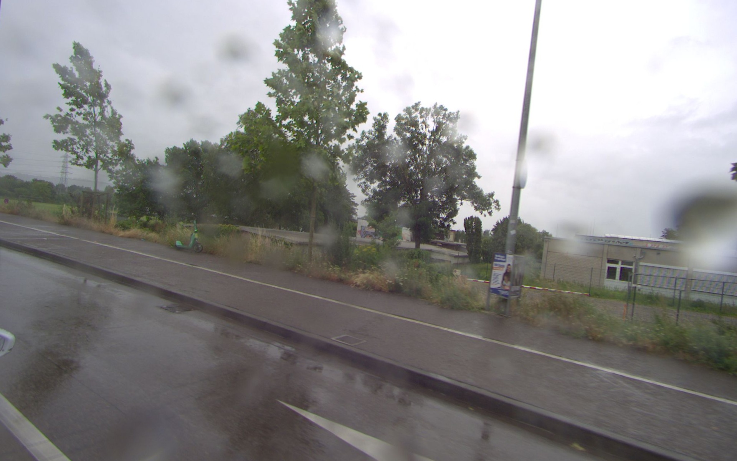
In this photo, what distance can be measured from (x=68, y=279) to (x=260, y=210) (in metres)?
42.3

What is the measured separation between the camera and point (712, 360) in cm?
580

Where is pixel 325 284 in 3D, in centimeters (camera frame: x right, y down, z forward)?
(-110, 103, 941)

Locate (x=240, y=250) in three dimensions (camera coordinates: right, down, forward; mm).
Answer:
(-4137, 304, 12114)

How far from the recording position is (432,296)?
348 inches

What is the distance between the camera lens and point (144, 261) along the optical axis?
970cm

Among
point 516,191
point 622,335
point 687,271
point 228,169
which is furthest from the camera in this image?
point 228,169

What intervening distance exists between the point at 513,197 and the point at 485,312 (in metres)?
2.37

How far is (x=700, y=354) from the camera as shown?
5.90 meters

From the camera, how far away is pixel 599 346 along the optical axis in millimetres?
6276

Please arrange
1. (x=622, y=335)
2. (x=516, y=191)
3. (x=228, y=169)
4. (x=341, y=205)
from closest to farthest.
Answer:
(x=622, y=335), (x=516, y=191), (x=228, y=169), (x=341, y=205)

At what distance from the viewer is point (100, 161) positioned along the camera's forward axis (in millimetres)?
17529

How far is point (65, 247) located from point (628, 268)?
38.2 m

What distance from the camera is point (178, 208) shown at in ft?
174

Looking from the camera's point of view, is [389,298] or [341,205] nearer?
[389,298]

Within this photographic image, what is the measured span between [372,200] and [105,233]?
2444 centimetres

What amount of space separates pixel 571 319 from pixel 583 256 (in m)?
31.3

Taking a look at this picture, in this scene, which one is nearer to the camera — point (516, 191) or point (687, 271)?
point (516, 191)

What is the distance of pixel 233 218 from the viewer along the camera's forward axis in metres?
47.6

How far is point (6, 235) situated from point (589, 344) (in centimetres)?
1587

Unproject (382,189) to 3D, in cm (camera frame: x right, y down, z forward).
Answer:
(123, -479, 3678)

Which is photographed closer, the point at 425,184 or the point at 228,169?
the point at 425,184

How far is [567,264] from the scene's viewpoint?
3485 cm
